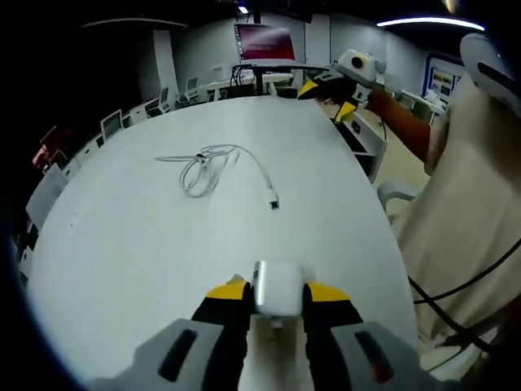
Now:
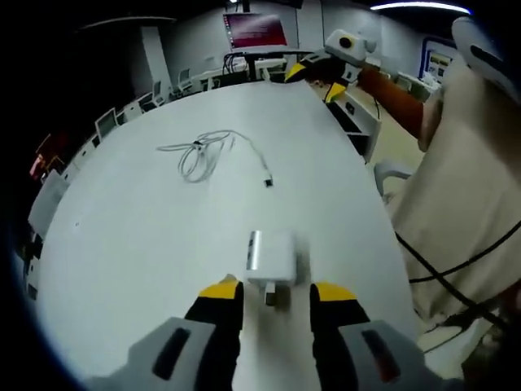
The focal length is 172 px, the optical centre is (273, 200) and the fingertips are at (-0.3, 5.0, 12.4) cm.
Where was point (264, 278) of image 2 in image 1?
[270, 314]
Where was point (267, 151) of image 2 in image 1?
[273, 168]
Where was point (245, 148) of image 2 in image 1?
[250, 165]
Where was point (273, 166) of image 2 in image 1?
[278, 185]
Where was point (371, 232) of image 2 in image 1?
[375, 252]
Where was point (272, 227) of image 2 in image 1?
[276, 252]
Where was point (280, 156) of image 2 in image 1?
[286, 175]
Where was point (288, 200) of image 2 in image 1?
[293, 223]
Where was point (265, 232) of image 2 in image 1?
[270, 262]
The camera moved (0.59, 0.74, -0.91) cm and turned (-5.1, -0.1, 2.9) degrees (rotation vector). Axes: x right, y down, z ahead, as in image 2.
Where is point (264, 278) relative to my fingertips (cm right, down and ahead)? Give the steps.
In image 1: (270, 314)
Lens distortion: too large to triangulate
Depth by eye: about 10.9 cm
Right of the camera: about -0.6 cm
Down from the camera: about 5.3 cm
Offset = (right, down, depth) - fingertips = (-0.6, 5.3, 10.9) - (-0.3, 5.0, 12.4) = (-0.3, 0.3, -1.5) cm
Between the fingers? yes
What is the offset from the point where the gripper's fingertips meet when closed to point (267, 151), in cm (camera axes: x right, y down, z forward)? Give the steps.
In image 1: (273, 168)
Lens distortion: small
Without the rotation = (273, 168) rotated by (5.1, 0.1, -2.9) degrees = (271, 152)
Parallax in x = 271 - 267 = 4 px, too small to triangulate
Depth by eye: about 25.0 cm
Right of the camera: about -0.9 cm
Down from the camera: about -7.4 cm
Offset = (right, down, depth) - fingertips = (-0.9, -7.4, 25.0) - (-0.3, 5.0, 12.4) = (-0.6, -12.4, 12.6) cm
Between the fingers? no
